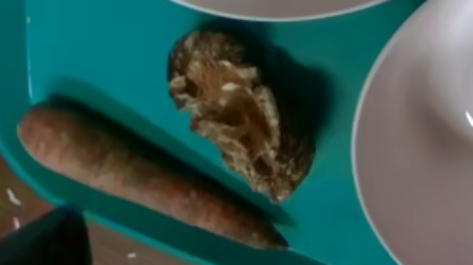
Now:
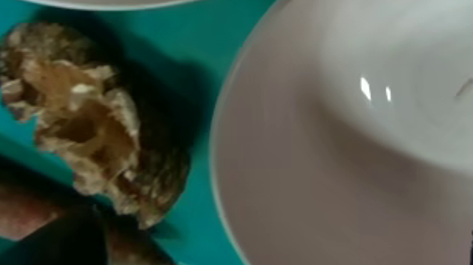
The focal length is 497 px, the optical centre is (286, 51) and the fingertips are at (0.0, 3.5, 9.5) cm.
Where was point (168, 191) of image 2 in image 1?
[299, 170]
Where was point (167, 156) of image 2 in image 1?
[300, 141]
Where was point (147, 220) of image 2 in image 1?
[279, 195]
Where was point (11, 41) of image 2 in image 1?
[186, 45]
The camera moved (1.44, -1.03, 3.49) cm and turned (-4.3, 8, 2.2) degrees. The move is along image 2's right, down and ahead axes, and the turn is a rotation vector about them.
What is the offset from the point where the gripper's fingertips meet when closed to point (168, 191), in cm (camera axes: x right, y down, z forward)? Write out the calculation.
Match in image 1: (299, 170)
Lens distortion: small
Without the rotation = (299, 170) rotated by (4.3, -8, -2.2) degrees = (233, 132)
Parallax in x = 233 - 168 = 65 px
Pixels from centre = 233 - 286 = -53 px
Depth = (focal length * move right - pixels from centre * move ahead) / parallax = (497 * 1.44 - (-53) * 3.49) / 65 = (715.68 - (-184.97)) / 65 = 900.65 / 65 = 13.9 cm
Right of the camera = (x - centre x) * depth / focal length = (168 - 286) * 13.9 / 497 = -3.3 cm
Down from the camera = (y - centre y) * depth / focal length = (191 - 51) * 13.9 / 497 = 3.9 cm
Offset = (right, down, depth) - fingertips = (-3.3, 3.9, 13.9) - (0.0, 3.5, 9.5) = (-3.3, 0.4, 4.4) cm
Between the fingers? no
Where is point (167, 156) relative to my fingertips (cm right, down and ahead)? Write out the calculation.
Match in image 1: (300, 141)
Lens distortion: small
Without the rotation = (300, 141) rotated by (4.3, -8, -2.2) degrees = (233, 104)
Parallax in x = 233 - 167 = 66 px
Pixels from centre = 233 - 286 = -53 px
Depth = (focal length * move right - pixels from centre * move ahead) / parallax = (497 * 1.44 - (-53) * 3.49) / 66 = (715.68 - (-184.97)) / 66 = 900.65 / 66 = 13.6 cm
Right of the camera = (x - centre x) * depth / focal length = (167 - 286) * 13.6 / 497 = -3.3 cm
Down from the camera = (y - centre y) * depth / focal length = (156 - 51) * 13.6 / 497 = 2.9 cm
Offset = (right, down, depth) - fingertips = (-3.3, 2.9, 13.6) - (0.0, 3.5, 9.5) = (-3.3, -0.6, 4.1) cm
Between the fingers? no
